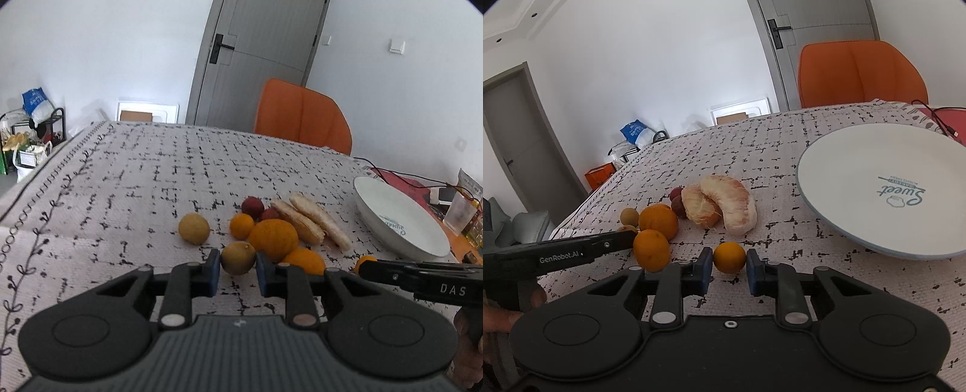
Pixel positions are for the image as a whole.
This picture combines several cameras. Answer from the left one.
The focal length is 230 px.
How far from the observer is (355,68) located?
1.110m

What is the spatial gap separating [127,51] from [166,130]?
4.469ft

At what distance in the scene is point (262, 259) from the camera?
12.4 centimetres

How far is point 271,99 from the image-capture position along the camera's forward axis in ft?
2.309

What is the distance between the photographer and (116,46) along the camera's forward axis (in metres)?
1.125

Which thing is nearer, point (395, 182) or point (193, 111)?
point (395, 182)

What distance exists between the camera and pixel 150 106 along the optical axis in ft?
4.774

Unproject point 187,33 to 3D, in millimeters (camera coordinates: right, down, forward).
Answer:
(-364, -1184, 1221)

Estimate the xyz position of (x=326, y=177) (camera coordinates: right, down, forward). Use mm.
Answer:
(164, -46, 400)

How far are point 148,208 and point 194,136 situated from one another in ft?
0.818

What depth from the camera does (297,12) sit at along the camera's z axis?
4.121 feet

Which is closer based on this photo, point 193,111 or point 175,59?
point 175,59

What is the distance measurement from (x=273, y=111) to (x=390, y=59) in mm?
875

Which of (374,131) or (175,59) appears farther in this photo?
(175,59)

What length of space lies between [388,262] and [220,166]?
0.821 feet

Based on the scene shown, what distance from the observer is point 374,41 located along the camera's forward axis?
912 millimetres

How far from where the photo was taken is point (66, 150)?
266mm
